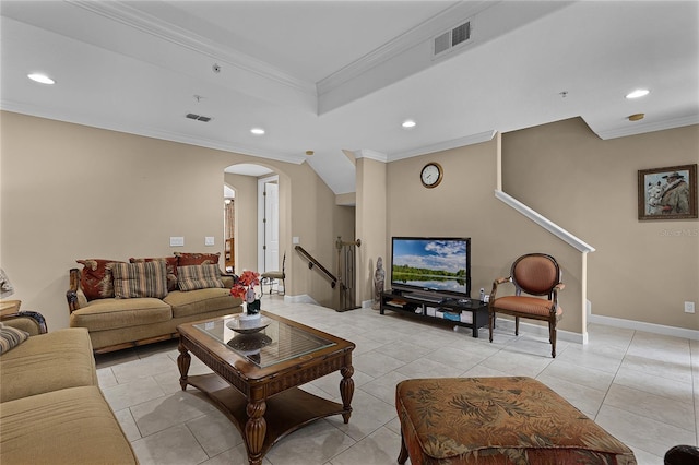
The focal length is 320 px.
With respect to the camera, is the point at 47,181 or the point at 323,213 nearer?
the point at 47,181

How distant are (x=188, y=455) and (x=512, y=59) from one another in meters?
3.41

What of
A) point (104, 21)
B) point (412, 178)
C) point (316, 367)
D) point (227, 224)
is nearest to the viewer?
point (316, 367)

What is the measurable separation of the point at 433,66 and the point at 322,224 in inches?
158

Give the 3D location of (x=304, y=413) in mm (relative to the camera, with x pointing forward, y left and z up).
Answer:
(1988, 285, -1137)

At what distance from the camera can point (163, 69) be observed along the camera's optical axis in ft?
8.54

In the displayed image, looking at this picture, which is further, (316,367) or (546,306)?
(546,306)

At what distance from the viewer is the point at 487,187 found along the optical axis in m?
4.32

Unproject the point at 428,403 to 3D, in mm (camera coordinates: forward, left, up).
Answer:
(1413, -354, -764)

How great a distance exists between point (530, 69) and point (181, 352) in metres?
3.58

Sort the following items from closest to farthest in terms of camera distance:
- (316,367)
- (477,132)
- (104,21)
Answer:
1. (316,367)
2. (104,21)
3. (477,132)

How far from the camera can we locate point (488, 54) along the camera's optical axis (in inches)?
92.7

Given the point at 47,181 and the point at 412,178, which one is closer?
the point at 47,181

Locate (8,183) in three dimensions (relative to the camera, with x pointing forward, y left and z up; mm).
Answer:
(3271, 3532, 503)

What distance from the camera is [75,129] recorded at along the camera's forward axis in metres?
3.64

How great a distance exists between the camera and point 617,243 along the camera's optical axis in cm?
413

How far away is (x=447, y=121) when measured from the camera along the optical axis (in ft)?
12.5

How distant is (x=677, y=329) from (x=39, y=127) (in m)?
7.59

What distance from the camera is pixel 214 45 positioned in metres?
2.67

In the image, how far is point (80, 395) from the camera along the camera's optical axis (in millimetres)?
1429

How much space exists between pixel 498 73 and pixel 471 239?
90.0 inches

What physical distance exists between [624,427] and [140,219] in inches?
200

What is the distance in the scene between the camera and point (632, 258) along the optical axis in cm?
402
